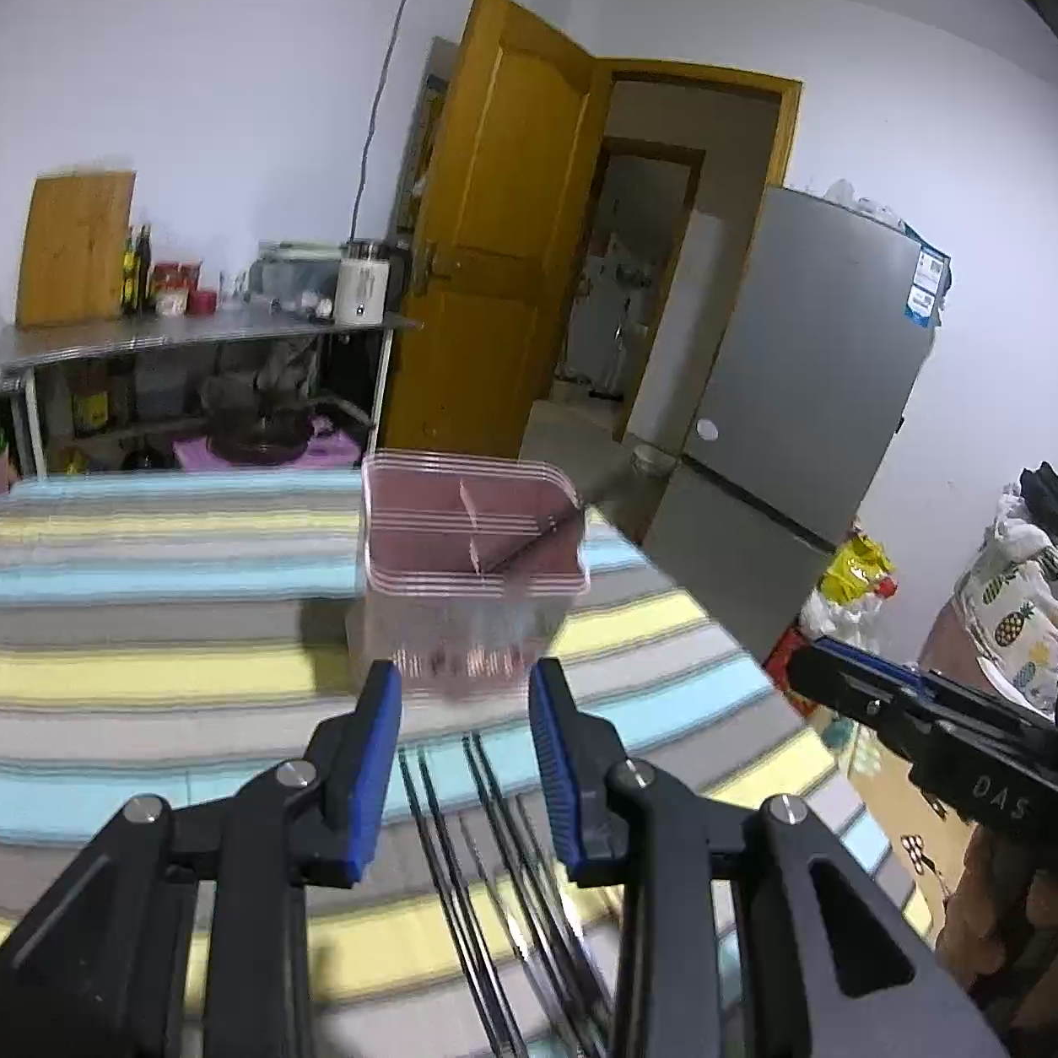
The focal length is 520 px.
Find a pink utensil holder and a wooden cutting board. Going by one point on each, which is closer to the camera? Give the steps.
Pink utensil holder: at (457, 629), depth ≈ 33.0 cm
Wooden cutting board: at (78, 214), depth ≈ 89.7 cm
Compare the depths: 33.0 < 89.7
Closer: pink utensil holder
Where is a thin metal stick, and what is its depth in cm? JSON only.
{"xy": [434, 866], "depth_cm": 25.3}
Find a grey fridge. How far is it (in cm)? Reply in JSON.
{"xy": [828, 340], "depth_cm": 89.7}
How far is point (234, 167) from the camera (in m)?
1.168
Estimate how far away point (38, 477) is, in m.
0.888
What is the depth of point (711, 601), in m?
1.286
